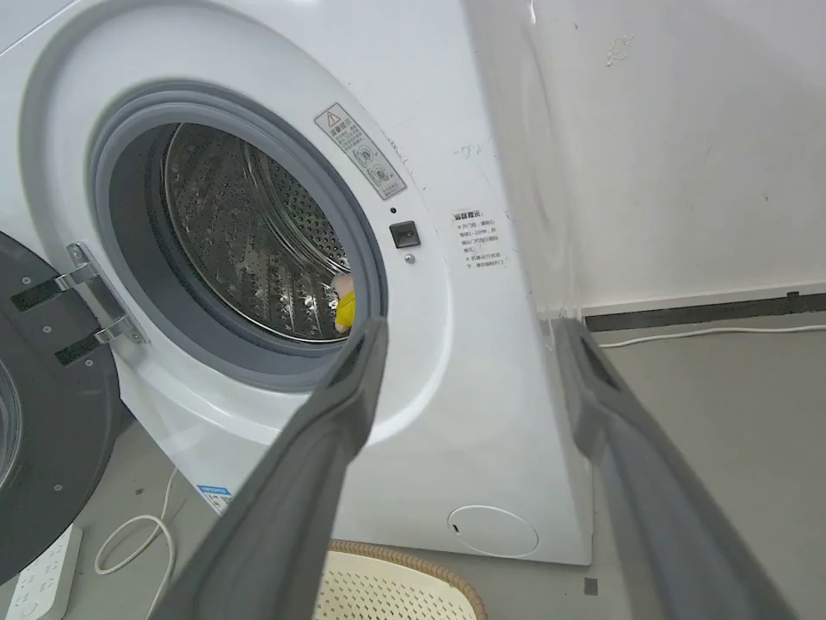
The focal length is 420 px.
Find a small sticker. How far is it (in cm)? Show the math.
Pixel: (337, 123)
Opposite edges: (325, 111), (398, 193)
Span in pixels = √((398 − 325)² + (193 − 111)²) = 110 px
Physical span ≈ 8.1 cm
Distance = focal length × physical span / span in pixels = 420 × 8.1 / 110 = 30.9 cm
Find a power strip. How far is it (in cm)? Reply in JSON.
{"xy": [43, 588], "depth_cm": 71.9}
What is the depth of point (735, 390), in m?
0.72
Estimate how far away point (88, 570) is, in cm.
77.4
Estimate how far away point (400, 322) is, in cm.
41.1
